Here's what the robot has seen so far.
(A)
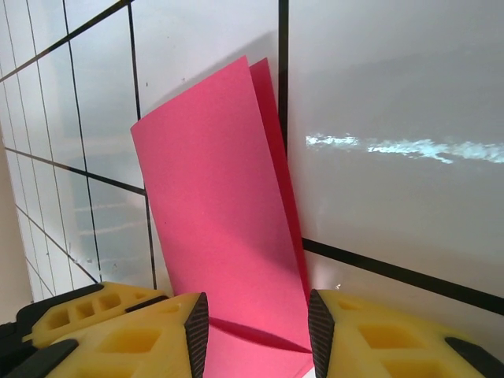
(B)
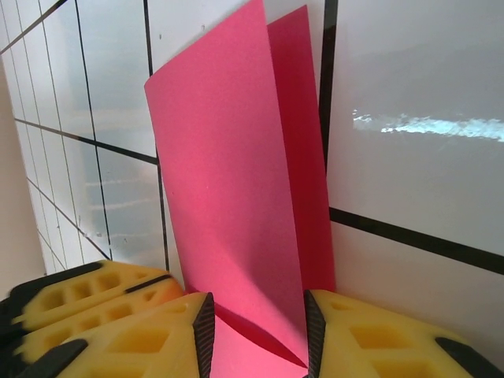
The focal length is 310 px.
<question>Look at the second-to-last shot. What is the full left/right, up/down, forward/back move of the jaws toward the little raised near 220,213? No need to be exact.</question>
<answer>Move 15 mm to the left, 7 mm up and 44 mm forward.</answer>
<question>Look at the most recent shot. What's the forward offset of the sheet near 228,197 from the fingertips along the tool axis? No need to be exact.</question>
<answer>Roughly 41 mm.</answer>
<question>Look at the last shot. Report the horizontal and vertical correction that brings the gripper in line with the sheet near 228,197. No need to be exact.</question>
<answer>Slide 11 mm to the left and 16 mm up.</answer>
